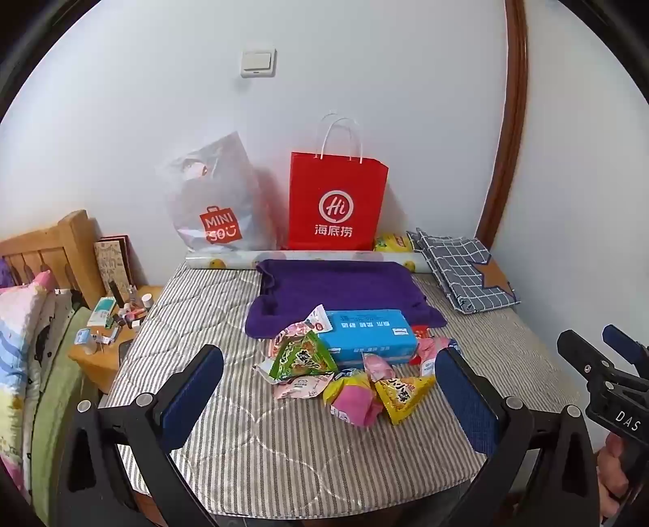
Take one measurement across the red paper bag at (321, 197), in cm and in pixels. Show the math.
Physical span ~ 22.9 cm
Edge pixels: (289, 196), (382, 199)
Span in pixels = sqrt((382 - 289)**2 + (199 - 196)**2) = 93 px
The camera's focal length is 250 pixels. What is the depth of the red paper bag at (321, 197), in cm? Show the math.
Distance from the camera = focal length * physical span / span in pixels = 250 * 22.9 / 93 = 61.6 cm
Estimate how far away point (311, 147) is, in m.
0.604
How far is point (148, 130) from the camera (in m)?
0.481
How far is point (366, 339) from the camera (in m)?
0.357
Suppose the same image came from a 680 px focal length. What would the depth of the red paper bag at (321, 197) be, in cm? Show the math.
Distance from the camera = focal length * physical span / span in pixels = 680 * 22.9 / 93 = 167.4 cm
